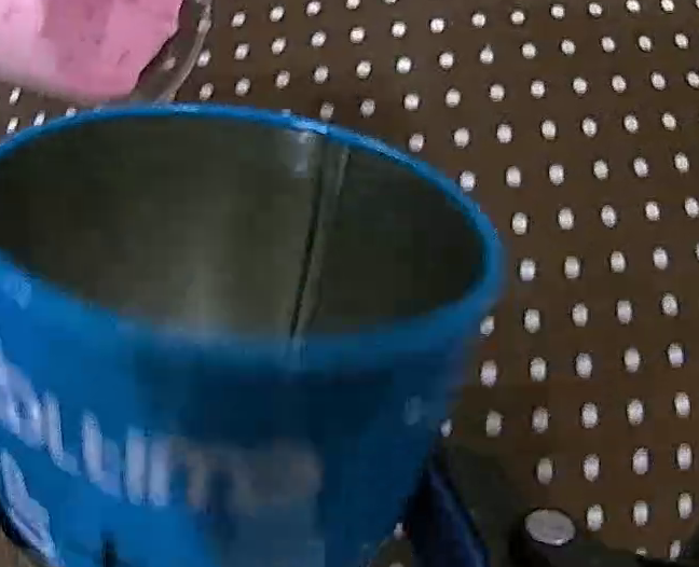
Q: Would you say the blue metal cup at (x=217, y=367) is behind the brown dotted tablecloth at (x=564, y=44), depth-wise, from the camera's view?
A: No
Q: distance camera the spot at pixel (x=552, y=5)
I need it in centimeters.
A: 17.2 cm
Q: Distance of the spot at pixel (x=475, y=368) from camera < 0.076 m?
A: No
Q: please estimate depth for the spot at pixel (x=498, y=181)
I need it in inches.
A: 6.5 in
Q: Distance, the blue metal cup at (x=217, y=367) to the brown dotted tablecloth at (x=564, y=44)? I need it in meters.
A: 0.151 m
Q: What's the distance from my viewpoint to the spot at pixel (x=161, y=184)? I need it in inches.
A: 4.3 in
